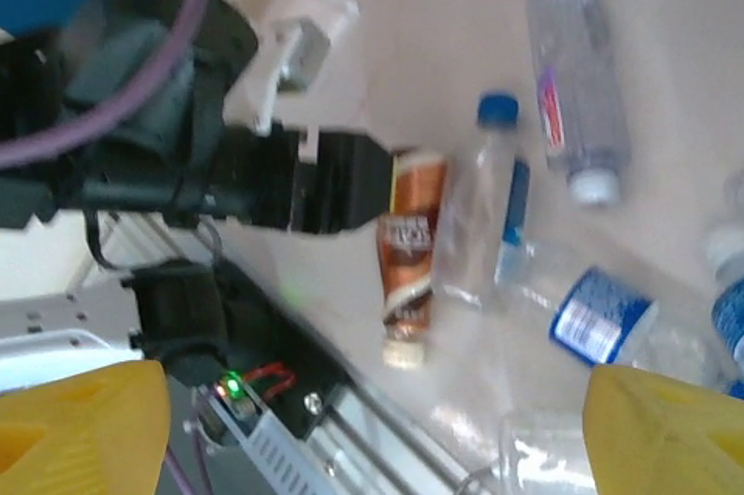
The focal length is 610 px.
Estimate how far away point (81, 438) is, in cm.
6.8
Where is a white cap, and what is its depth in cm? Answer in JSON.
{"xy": [594, 186], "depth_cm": 39.5}
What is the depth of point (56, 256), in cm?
73.5
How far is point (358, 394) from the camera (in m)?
0.49
